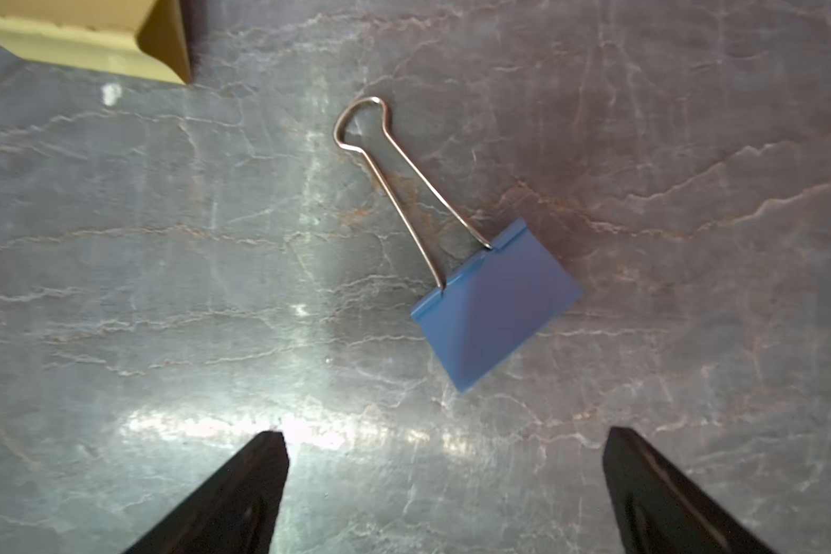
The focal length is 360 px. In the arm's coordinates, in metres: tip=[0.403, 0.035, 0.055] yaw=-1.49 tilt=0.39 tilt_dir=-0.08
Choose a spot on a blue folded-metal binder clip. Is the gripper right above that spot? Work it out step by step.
Blue folded-metal binder clip: at (484, 309)
Spot straight below the gripper: (435, 379)
Offset right in the image: about 0.016 m
Offset up in the image: about 0.029 m
Image right, in the arm's axes = (cos(yaw), sin(yaw)) = (cos(-1.49), sin(-1.49)) = (0.081, -0.997)
Image up, in the arm's axes = (-sin(yaw), cos(yaw)) = (0.997, 0.081)
Move = offset right * image right + offset up * image up = 0.016 * (0.081, -0.997) + 0.029 * (0.997, 0.081) = (0.030, -0.014) m
New position = tip + move = (0.403, 0.035) + (0.030, -0.014) = (0.433, 0.021) m
Distance to move = sqrt(0.030^2 + (-0.014)^2) = 0.033 m
Lined up (within 0.02 m)? 0.033 >= 0.02, so no
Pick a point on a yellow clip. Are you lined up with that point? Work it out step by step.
Yellow clip: at (74, 2)
Spot straight below the gripper: (435, 379)
Offset right in the image: about -0.102 m
Offset up in the image: about 0.113 m
Image right, in the arm's axes = (cos(yaw), sin(yaw)) = (cos(-1.49), sin(-1.49)) = (0.081, -0.997)
Image up, in the arm's axes = (-sin(yaw), cos(yaw)) = (0.997, 0.081)
Move = offset right * image right + offset up * image up = -0.102 * (0.081, -0.997) + 0.113 * (0.997, 0.081) = (0.104, 0.111) m
New position = tip + move = (0.403, 0.035) + (0.104, 0.111) = (0.507, 0.146) m
Distance to move = sqrt(0.104^2 + 0.111^2) = 0.152 m
Lined up (within 0.02 m)? 0.152 >= 0.02, so no
